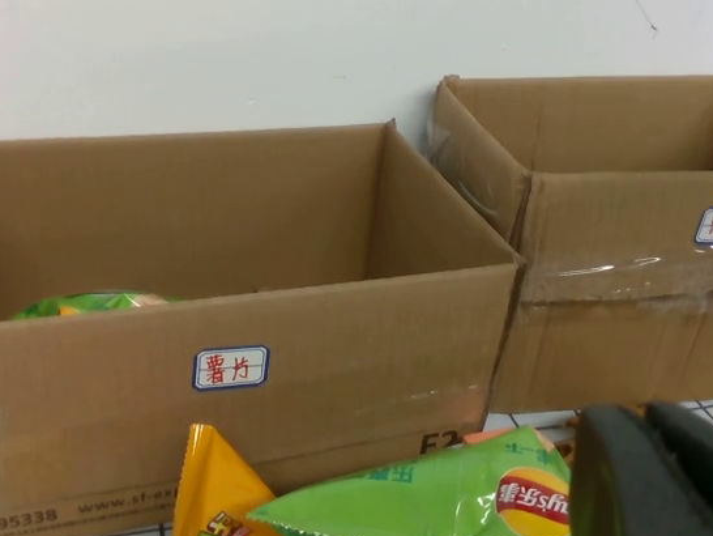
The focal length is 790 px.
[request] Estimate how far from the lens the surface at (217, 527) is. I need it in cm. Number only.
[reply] 33.1
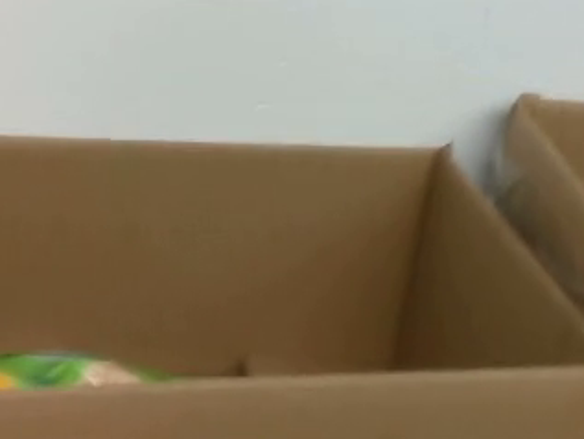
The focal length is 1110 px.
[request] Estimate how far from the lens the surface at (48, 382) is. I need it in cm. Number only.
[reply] 44.2
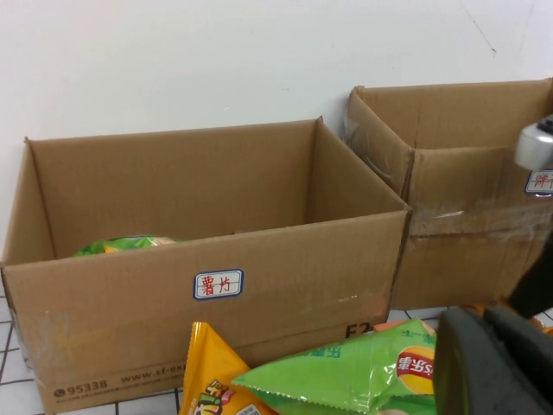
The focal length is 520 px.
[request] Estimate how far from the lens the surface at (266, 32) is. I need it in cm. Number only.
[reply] 54.6
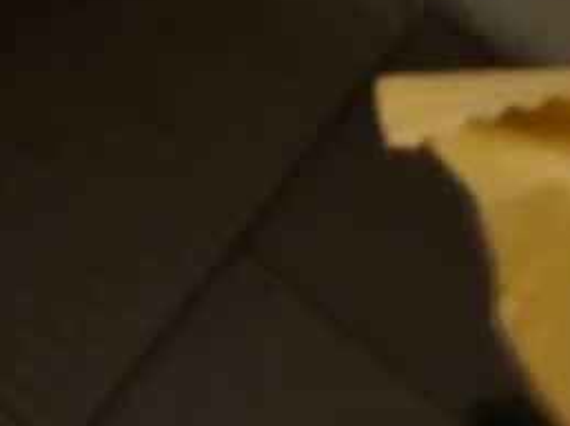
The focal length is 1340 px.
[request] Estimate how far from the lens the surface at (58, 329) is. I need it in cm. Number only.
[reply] 33.0
